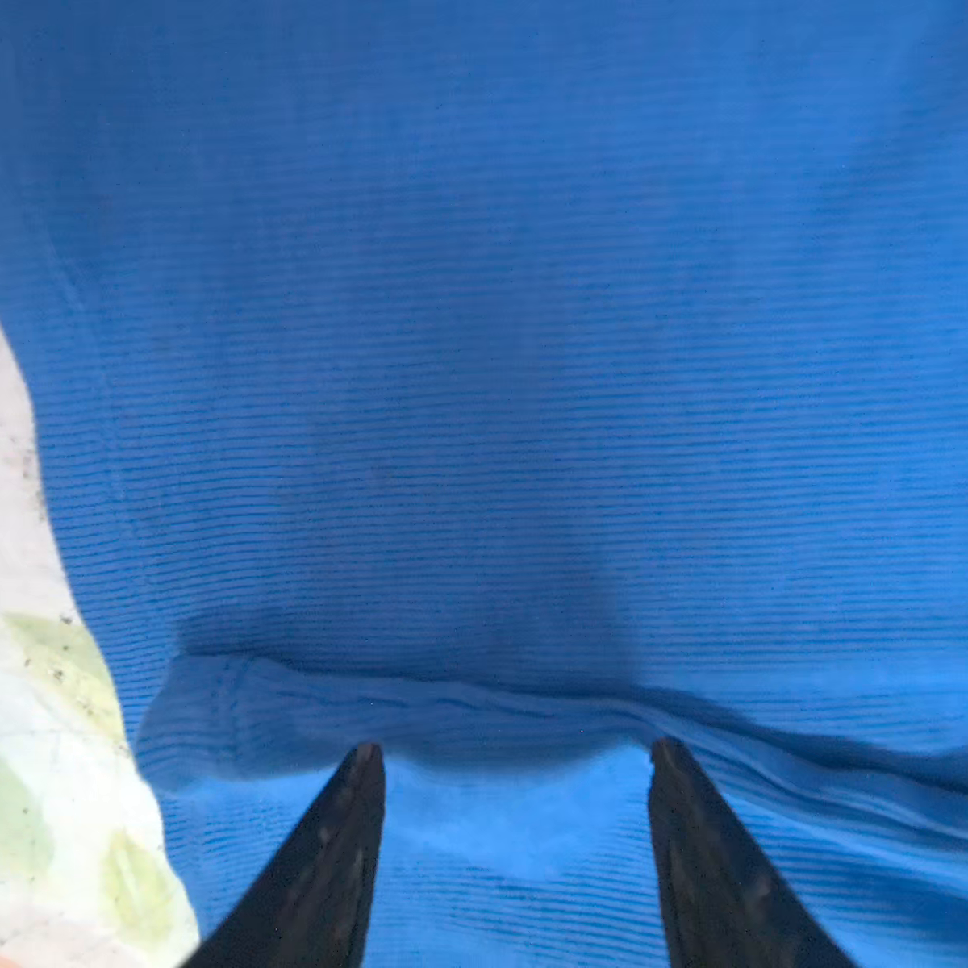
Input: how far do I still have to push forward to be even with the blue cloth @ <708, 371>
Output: About 2.2 cm, forward only.
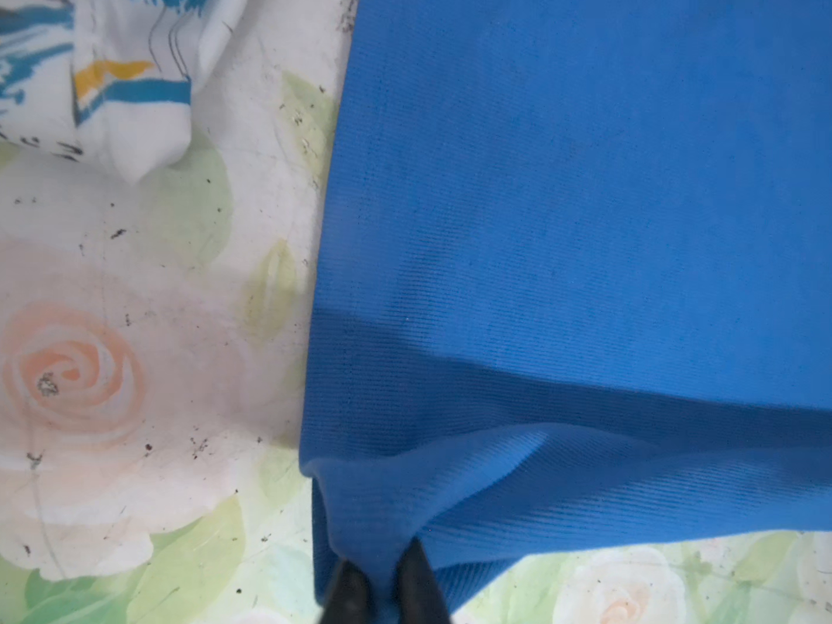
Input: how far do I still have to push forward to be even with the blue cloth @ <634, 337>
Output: About 9.0 cm, forward only.
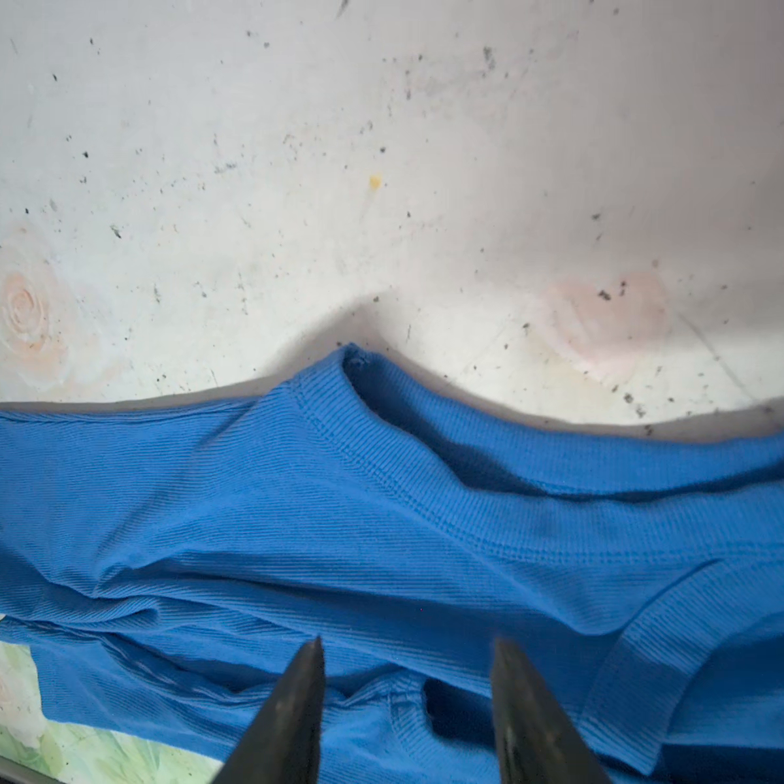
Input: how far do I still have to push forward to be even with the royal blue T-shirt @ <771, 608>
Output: About 3.7 cm, forward only.
